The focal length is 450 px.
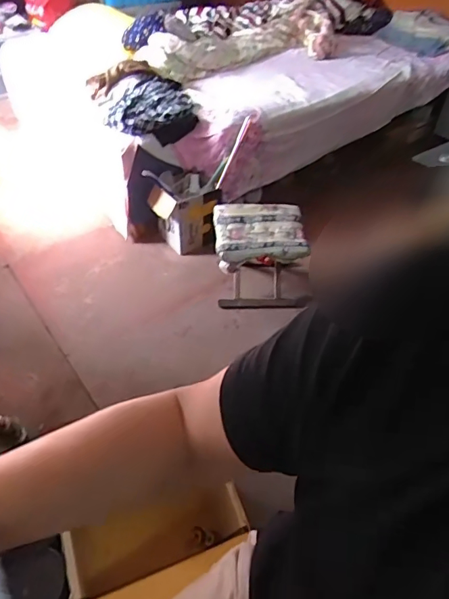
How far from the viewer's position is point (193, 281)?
188.9 centimetres

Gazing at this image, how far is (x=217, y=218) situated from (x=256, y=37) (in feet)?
4.684

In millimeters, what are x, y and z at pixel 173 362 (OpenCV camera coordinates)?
(-175, 216, 1533)

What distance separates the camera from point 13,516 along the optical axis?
289 mm

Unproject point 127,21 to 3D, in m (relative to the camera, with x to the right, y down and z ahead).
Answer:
(-0.454, -1.301, 2.097)

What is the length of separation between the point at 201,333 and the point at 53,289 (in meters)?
0.648

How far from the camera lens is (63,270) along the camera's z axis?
1868 mm

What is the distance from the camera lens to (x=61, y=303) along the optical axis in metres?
1.746

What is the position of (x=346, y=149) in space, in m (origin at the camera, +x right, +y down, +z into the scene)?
(0.654, -0.806, 2.403)

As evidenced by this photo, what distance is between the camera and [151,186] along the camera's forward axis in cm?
177.0

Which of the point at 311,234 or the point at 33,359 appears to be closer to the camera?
the point at 33,359

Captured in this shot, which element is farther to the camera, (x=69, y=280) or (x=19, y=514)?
(x=69, y=280)

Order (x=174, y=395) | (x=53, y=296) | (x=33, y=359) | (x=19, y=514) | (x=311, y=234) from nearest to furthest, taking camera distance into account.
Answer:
(x=19, y=514) < (x=174, y=395) < (x=33, y=359) < (x=53, y=296) < (x=311, y=234)

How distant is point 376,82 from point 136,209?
1333mm

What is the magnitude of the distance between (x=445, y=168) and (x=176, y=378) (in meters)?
1.189

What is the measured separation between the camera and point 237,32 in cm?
247.3

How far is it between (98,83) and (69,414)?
4.369ft

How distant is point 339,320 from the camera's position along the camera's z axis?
1716mm

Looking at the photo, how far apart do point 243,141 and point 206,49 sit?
0.712 metres

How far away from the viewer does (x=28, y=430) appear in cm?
95.1

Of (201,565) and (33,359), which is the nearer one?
(201,565)

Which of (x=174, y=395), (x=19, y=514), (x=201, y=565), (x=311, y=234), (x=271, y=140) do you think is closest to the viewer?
(x=19, y=514)

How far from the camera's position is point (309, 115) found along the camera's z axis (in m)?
2.048
